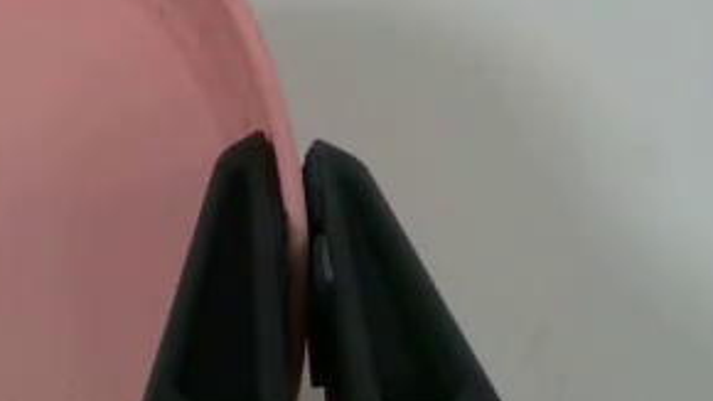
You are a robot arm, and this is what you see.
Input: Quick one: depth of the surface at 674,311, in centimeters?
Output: ~18.2 cm
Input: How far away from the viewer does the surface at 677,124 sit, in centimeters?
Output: ~19.7 cm
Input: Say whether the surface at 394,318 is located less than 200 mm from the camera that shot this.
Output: yep
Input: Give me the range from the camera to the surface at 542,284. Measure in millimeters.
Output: ~188 mm
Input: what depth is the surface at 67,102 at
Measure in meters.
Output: ~0.151 m
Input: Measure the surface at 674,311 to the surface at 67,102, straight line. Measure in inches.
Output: ~5.3 in
